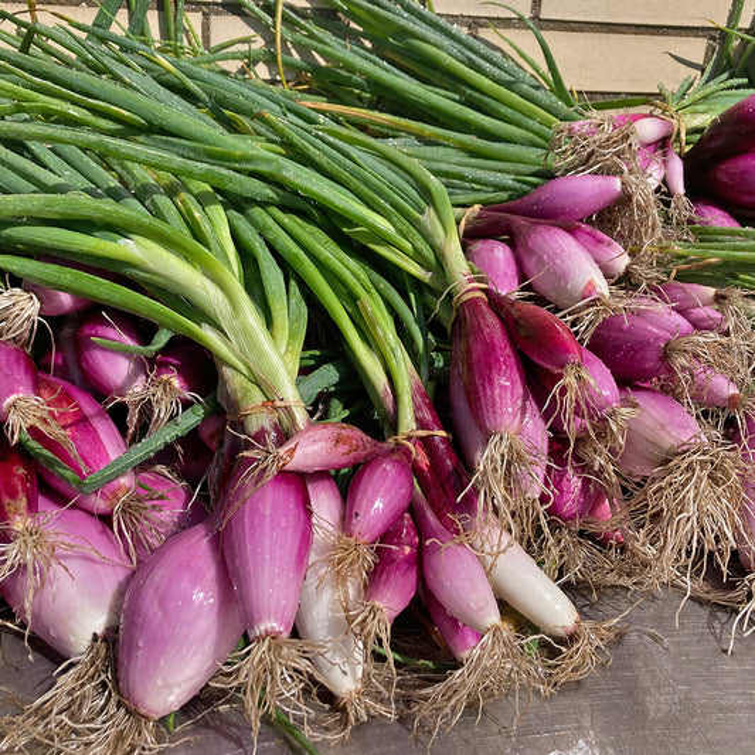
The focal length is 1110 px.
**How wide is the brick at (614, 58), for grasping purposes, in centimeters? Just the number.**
4.9

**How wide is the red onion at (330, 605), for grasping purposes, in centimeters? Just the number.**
2.9

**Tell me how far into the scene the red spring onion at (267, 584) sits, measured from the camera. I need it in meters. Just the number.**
0.494

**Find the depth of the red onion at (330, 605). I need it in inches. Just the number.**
20.9

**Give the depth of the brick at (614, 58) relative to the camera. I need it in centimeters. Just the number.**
100.5

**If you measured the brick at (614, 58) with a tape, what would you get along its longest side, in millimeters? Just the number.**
202

